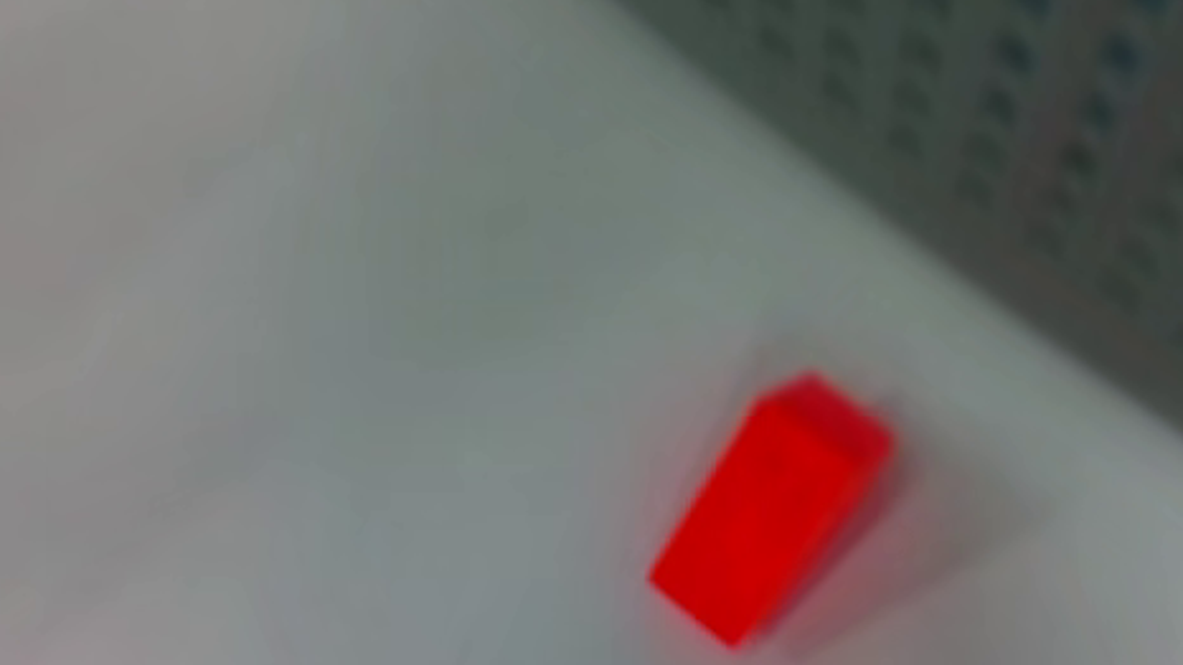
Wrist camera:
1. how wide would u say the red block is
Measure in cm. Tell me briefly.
1.7 cm wide.
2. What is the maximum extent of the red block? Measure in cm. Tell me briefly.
3.6 cm end to end.
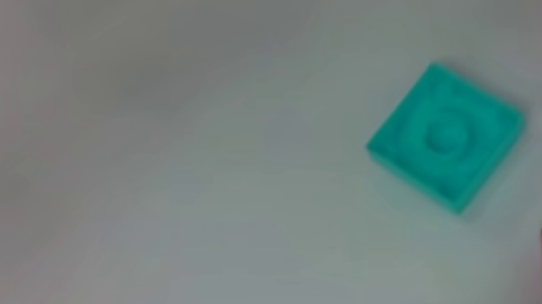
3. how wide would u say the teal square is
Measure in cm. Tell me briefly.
3.4 cm wide.
